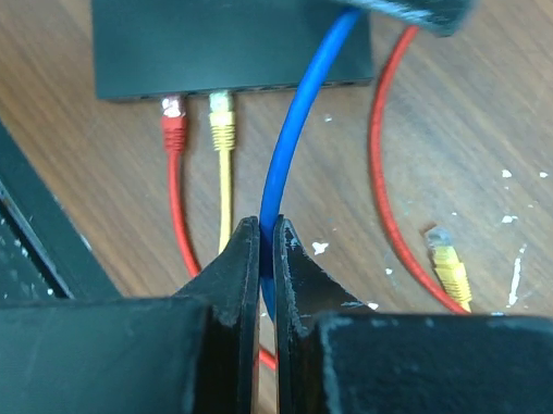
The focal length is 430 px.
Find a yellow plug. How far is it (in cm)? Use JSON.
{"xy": [450, 268], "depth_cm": 23.5}
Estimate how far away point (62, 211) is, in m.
0.279
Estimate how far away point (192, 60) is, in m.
0.238
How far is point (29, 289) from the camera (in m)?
0.280
